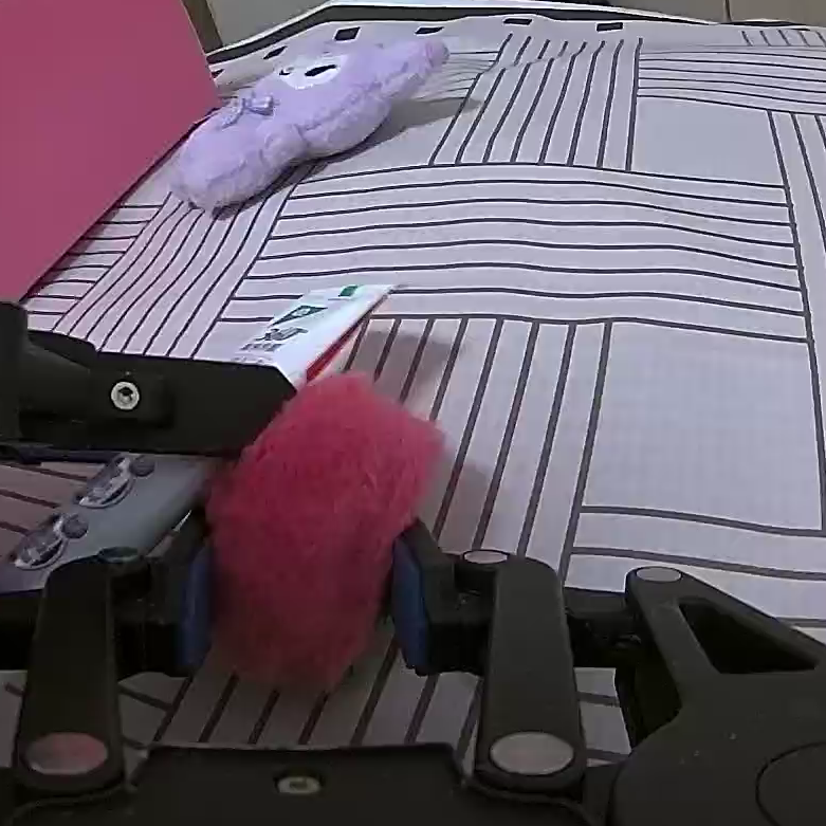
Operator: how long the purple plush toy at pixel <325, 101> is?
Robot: 0.121 m
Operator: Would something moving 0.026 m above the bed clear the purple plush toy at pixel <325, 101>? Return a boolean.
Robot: False
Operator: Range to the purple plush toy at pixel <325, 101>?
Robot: 0.293 m
